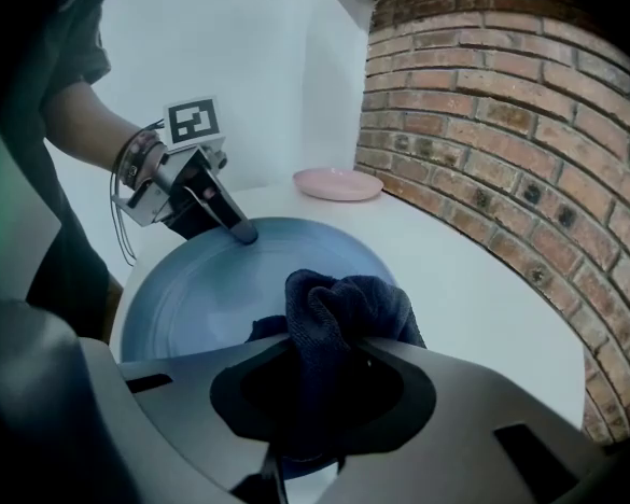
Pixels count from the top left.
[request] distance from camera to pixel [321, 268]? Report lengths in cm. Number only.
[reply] 18.8
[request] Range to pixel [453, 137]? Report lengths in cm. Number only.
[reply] 23.6
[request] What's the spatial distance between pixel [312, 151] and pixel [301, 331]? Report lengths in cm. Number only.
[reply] 53.8
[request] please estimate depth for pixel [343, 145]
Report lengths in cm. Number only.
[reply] 49.4
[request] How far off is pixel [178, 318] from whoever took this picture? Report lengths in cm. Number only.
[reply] 13.3
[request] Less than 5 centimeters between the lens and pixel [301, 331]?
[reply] Nope
